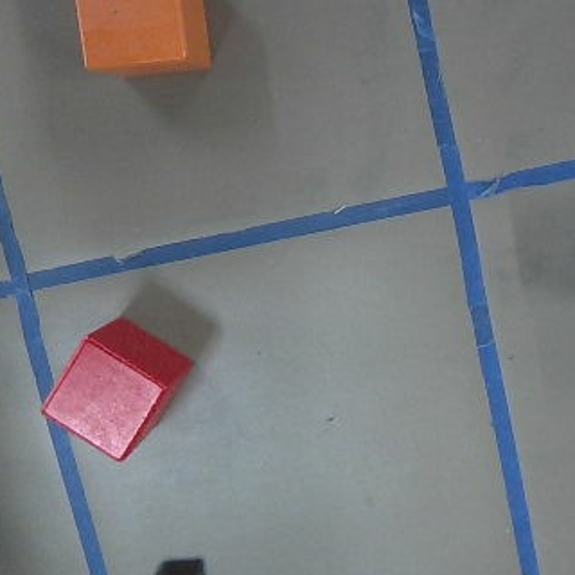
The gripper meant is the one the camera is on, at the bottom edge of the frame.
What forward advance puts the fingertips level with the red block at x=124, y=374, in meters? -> Roughly 0.254 m.
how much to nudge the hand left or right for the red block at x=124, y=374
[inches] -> Left: 5.8 in.
